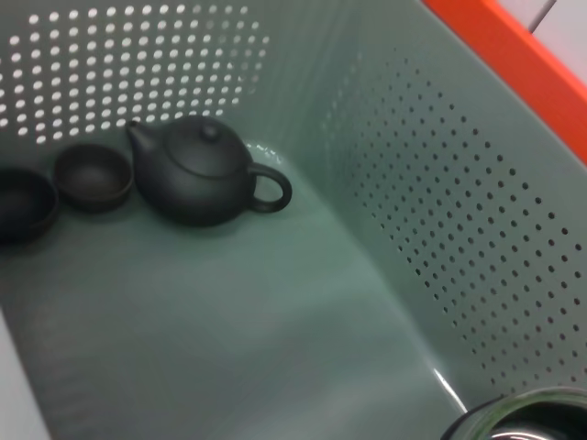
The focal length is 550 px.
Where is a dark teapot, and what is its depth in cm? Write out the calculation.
Location: (196, 171)
Edge pixels: (135, 176), (261, 165)
Apparent size = sqrt((261 - 135)^2 + (176 - 165)^2) = 126 px
True size: about 8.3 cm
Depth = focal length * true size / apparent size = 550 * 8.3 / 126 = 36.2 cm
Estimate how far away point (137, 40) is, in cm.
32.5
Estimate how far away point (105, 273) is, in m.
0.342
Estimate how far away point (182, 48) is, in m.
0.346
